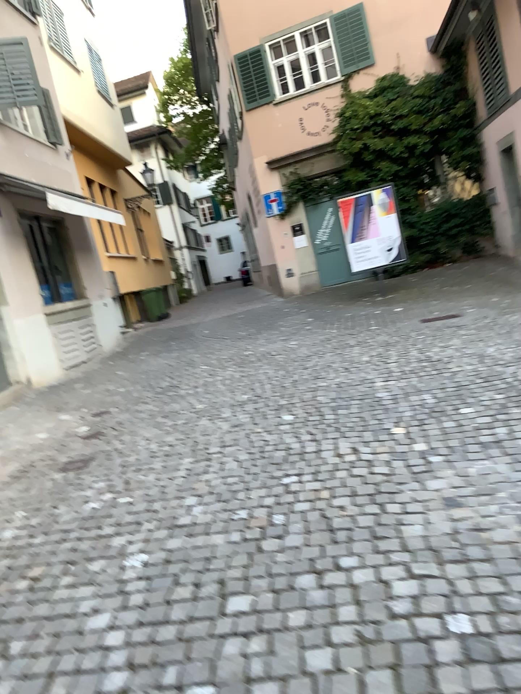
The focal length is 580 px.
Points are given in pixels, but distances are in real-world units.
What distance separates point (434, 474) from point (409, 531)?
613 mm

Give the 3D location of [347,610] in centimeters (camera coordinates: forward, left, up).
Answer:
(210, -32, -99)

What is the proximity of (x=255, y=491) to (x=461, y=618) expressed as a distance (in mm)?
1499

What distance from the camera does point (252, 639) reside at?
204cm

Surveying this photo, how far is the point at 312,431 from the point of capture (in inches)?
162

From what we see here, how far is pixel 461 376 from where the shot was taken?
470 cm

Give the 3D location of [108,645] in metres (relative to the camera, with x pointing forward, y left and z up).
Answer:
(2.17, 0.57, -1.15)

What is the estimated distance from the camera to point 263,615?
2.16 metres

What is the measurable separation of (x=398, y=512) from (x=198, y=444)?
1903 mm

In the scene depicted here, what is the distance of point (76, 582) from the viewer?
266cm

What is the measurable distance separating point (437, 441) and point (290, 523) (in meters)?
1.19

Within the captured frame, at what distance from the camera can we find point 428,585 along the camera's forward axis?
2156 mm

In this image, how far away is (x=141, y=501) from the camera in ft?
11.2

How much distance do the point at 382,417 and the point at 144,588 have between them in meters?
2.20

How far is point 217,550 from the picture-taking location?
270cm

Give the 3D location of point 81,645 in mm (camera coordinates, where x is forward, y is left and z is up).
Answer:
(2193, 676, -1164)

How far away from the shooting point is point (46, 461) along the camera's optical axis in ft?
14.5
